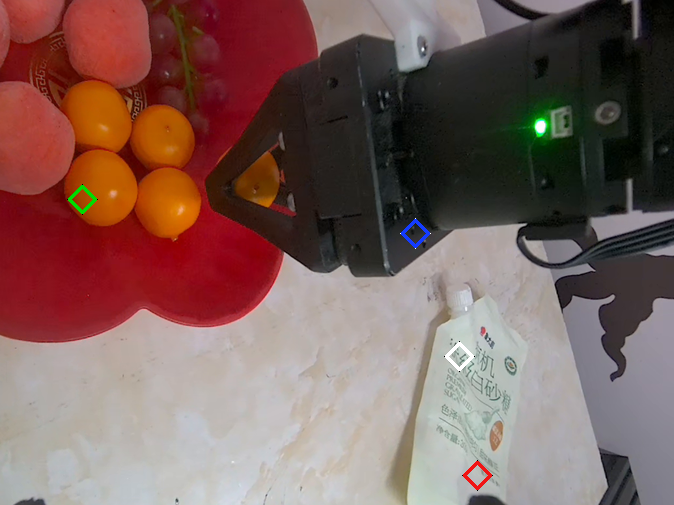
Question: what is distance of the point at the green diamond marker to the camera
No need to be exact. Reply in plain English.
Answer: It's about 18 centimeters away.

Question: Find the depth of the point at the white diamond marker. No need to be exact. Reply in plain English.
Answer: Somewhere near 40 centimeters.

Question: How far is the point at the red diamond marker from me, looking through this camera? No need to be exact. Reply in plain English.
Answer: About 38 centimeters from the camera.

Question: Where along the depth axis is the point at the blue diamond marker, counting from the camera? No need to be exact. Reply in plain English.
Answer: 15 centimeters from the camera.

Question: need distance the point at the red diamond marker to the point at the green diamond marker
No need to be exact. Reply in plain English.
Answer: They're about 36 centimeters apart.

